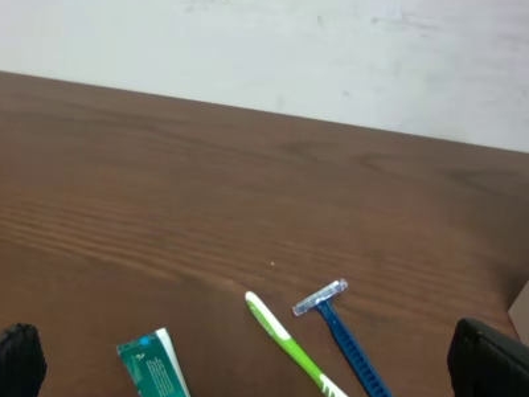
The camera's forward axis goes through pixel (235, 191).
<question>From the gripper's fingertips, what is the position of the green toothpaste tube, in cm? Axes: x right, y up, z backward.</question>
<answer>-5.3, -6.8, -16.8</answer>
